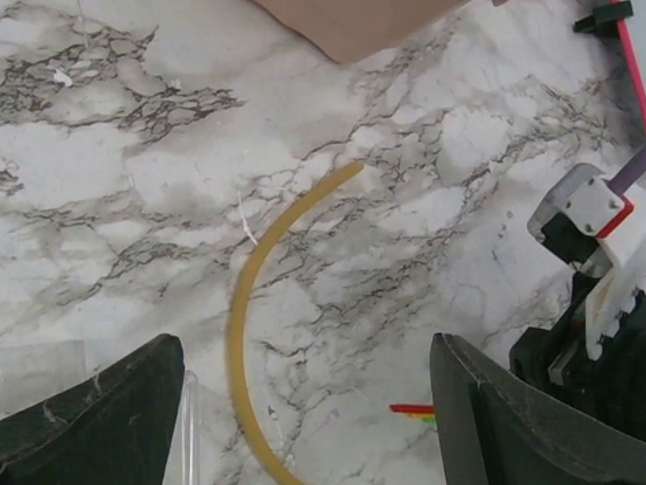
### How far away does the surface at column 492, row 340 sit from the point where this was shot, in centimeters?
40 centimeters.

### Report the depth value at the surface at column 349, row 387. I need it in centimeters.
34 centimeters.

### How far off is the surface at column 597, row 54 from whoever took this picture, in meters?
0.51 meters.

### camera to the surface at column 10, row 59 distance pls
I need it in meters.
0.28 meters.

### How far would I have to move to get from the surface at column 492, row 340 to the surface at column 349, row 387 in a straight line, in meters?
0.12 meters.

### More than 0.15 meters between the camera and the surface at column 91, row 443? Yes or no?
No.

